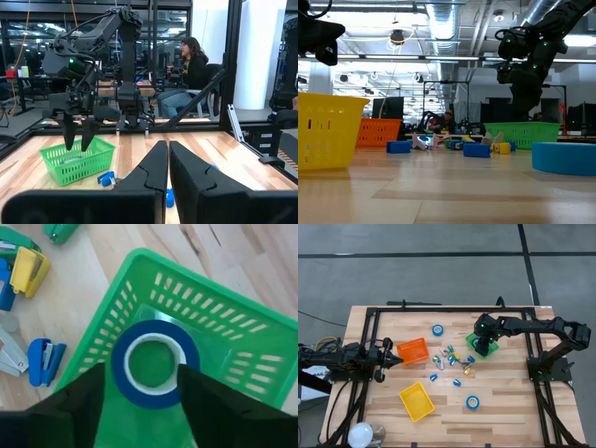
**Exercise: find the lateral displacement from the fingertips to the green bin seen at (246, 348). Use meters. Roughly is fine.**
Right 0.08 m.

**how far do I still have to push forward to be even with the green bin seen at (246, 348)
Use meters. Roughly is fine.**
0.03 m.

